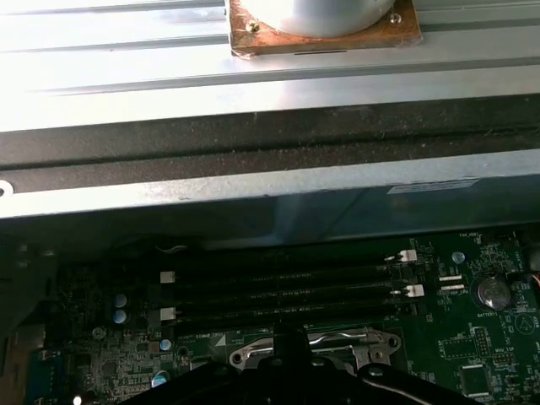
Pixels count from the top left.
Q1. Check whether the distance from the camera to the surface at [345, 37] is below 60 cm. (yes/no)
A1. Yes.

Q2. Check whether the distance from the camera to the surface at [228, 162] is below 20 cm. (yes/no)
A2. Yes.

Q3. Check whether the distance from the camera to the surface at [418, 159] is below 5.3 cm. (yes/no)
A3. No.

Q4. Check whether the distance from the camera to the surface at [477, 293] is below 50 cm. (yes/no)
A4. Yes.

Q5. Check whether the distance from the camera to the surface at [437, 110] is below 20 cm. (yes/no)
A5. Yes.

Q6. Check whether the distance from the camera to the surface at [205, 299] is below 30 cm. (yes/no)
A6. Yes.

